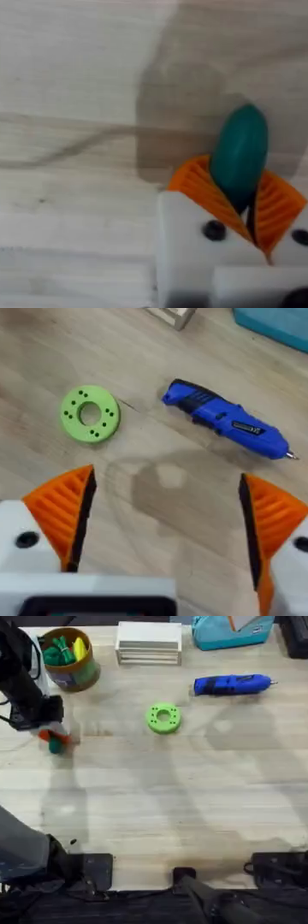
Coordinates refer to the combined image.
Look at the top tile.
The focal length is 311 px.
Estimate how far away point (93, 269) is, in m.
0.290
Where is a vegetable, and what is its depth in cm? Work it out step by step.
Position in the image: (241, 149)
Edge pixels: (214, 148), (265, 165)
Apparent span = sqrt((265 - 214)**2 + (165 - 148)**2) = 54 px
Real span ~ 3.0 cm
Distance = focal length * real span / apparent span = 311 * 3.0 / 54 = 17.3 cm
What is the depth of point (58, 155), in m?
0.197
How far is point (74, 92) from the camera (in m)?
0.168
